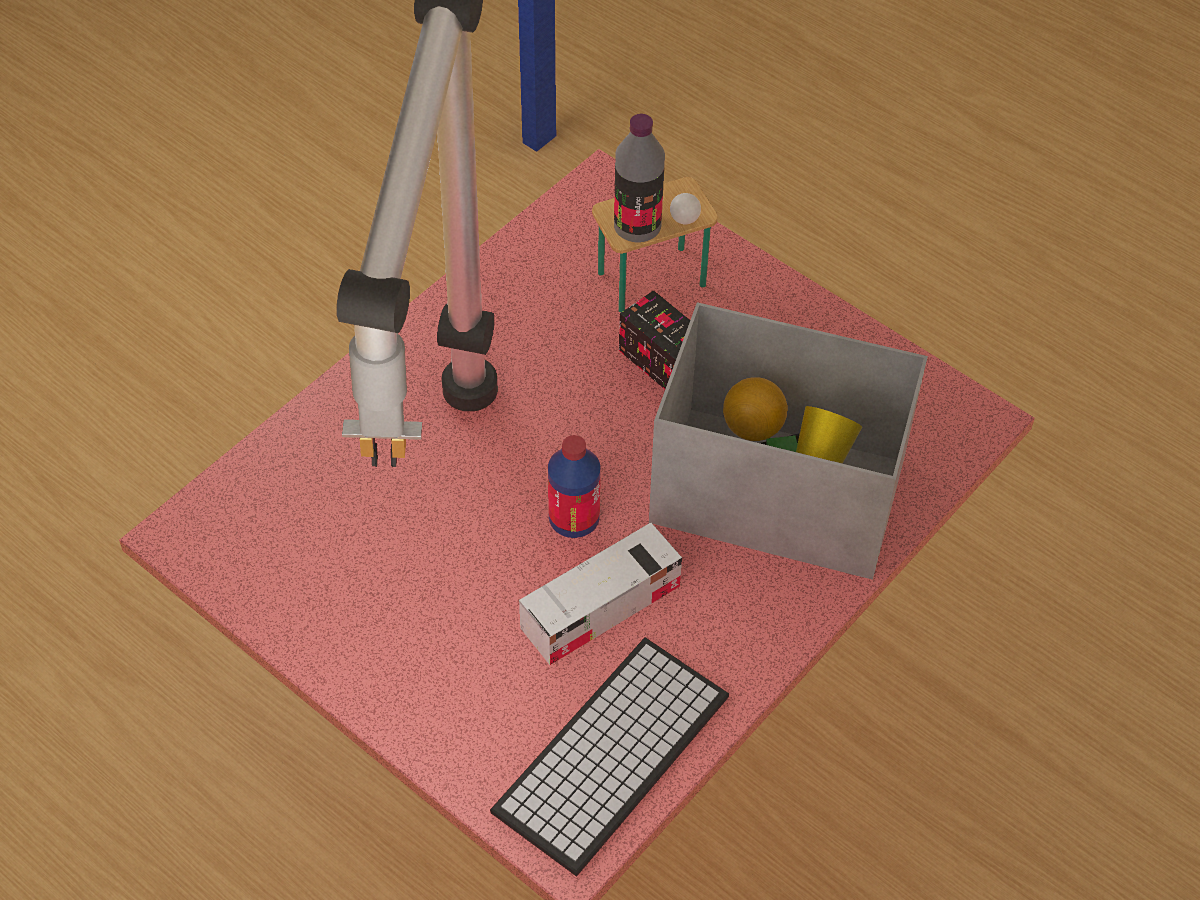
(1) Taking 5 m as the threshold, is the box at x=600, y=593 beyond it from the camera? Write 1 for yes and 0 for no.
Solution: 0
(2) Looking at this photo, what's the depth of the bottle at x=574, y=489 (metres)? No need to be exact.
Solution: 2.4
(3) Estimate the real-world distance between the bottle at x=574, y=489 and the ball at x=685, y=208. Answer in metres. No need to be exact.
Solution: 0.5
